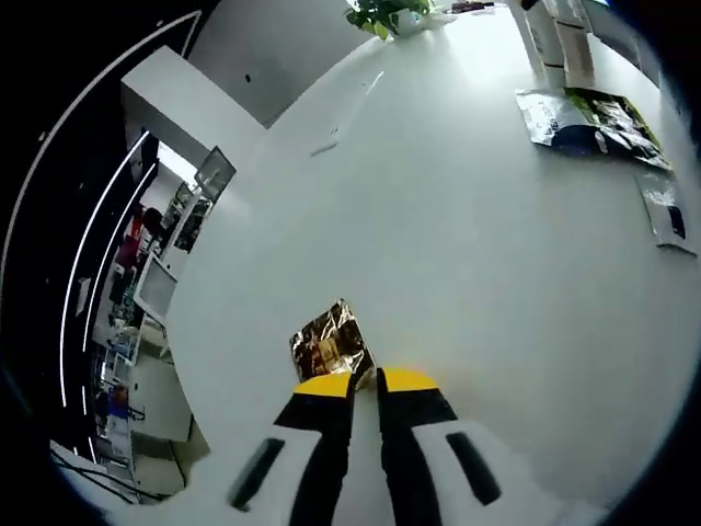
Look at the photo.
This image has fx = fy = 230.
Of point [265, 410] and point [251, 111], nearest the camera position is point [265, 410].
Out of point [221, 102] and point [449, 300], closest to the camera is point [449, 300].
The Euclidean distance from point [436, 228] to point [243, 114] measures 291 cm.
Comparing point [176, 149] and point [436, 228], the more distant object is point [176, 149].
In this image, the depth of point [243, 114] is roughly 206 cm.
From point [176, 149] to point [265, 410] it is 310 cm.
